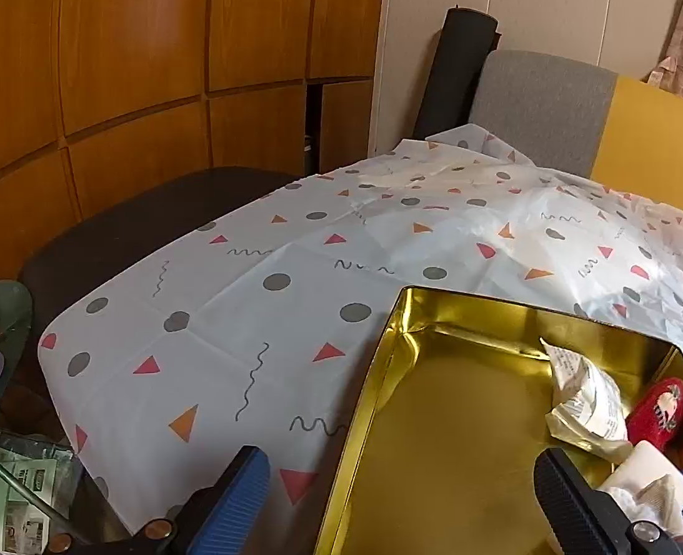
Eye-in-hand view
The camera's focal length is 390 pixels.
**Question:** Looking at this photo, what's the depth of the spot at pixel (669, 74)? [centimetres] Answer in a sentence.
**Answer:** The spot at pixel (669, 74) appears at a camera distance of 70.7 cm.

**Question:** How much distance separates the camera from the spot at pixel (421, 167)? [centimetres] Answer in a sentence.
**Answer:** Along the camera's viewing axis, the spot at pixel (421, 167) is 82.3 cm out.

**Question:** Measure how far the spot at pixel (147, 338) and the spot at pixel (297, 52) are from each other. [centimetres] Answer in a sentence.
**Answer:** The direct distance between the spot at pixel (147, 338) and the spot at pixel (297, 52) works out to 102.6 cm.

**Question:** For this photo, is the spot at pixel (297, 52) or the spot at pixel (354, 145) closer to the camera? Answer in a sentence.
**Answer:** For the spot at pixel (297, 52) versus the spot at pixel (354, 145), closer to the camera is the spot at pixel (297, 52).

**Question:** Estimate the distance from the camera to the spot at pixel (241, 349). [centimetres] Answer in a sentence.
**Answer:** The estimated depth of the spot at pixel (241, 349) from the camera is 33.2 cm.

